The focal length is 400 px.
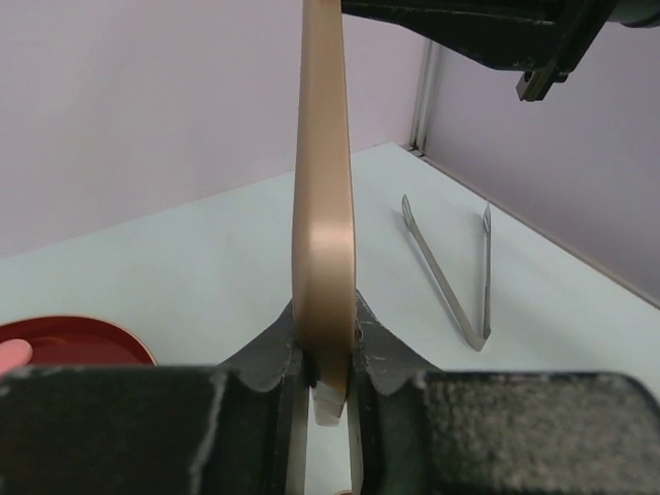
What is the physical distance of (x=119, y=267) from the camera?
549 mm

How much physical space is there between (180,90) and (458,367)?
1.667 ft

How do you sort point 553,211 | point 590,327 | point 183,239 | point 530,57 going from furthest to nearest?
1. point 553,211
2. point 183,239
3. point 590,327
4. point 530,57

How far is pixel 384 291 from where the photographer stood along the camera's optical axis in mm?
526

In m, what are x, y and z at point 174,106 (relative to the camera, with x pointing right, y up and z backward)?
(-0.224, 0.203, -0.564)

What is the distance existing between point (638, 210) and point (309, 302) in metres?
0.657

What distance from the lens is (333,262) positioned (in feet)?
0.274

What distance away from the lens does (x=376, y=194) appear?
0.695 m

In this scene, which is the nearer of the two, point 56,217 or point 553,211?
point 56,217

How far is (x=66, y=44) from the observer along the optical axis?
0.458 metres

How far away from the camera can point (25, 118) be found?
47.6 cm

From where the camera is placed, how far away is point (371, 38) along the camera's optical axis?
68.0 cm

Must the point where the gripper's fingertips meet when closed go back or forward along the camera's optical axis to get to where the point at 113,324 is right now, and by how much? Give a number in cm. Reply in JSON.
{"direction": "forward", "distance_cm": 29.0}

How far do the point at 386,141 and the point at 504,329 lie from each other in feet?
1.626

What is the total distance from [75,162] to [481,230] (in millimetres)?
588

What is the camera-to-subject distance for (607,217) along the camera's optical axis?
23.84 inches

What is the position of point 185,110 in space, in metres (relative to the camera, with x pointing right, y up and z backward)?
(-0.213, 0.200, -0.574)

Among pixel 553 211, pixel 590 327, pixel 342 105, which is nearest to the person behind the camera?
pixel 342 105

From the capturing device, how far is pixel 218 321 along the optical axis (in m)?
0.484

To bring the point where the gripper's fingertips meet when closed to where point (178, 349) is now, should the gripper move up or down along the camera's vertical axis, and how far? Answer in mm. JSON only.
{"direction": "down", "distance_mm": 93}

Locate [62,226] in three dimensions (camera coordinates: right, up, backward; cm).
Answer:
(-38.9, 3.5, -57.3)

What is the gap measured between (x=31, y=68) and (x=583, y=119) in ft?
2.374

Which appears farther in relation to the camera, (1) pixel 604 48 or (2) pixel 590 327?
(1) pixel 604 48

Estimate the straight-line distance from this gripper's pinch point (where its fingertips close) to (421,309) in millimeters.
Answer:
374

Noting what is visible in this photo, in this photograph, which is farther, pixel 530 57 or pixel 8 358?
pixel 8 358

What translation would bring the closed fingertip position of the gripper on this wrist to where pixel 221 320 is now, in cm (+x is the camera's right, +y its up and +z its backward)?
(-13.4, -6.6, -33.6)

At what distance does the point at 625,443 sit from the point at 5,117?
2.026ft
